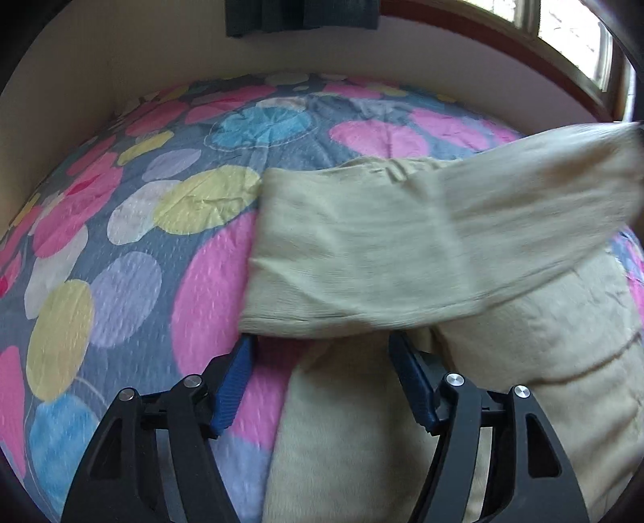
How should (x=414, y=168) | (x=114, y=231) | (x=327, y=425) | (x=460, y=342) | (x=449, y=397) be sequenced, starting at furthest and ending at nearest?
(x=414, y=168) → (x=114, y=231) → (x=460, y=342) → (x=327, y=425) → (x=449, y=397)

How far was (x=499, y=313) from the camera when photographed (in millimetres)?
120

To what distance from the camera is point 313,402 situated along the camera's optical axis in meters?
0.098

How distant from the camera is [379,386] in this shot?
10.3cm

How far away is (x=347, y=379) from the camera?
0.346 feet

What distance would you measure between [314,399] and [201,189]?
0.200 metres

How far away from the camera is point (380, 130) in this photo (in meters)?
0.298

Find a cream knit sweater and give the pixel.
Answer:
(543, 362)

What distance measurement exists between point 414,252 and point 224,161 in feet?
0.714

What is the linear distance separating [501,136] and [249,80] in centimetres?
61.2

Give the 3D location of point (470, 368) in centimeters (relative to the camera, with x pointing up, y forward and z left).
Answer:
(-5.2, 10.6, -7.7)

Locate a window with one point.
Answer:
[571, 36]

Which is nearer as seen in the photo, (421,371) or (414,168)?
(421,371)

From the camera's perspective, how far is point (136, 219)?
0.173 meters

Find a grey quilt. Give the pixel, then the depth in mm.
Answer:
[133,250], 151 mm

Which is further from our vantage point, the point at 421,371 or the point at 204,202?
the point at 204,202

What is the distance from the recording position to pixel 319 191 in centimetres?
18.5

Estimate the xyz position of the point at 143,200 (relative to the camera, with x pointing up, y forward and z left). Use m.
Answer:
(0.068, 0.191, 0.179)

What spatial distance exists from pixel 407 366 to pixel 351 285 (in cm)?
4.9

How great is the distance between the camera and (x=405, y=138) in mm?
288
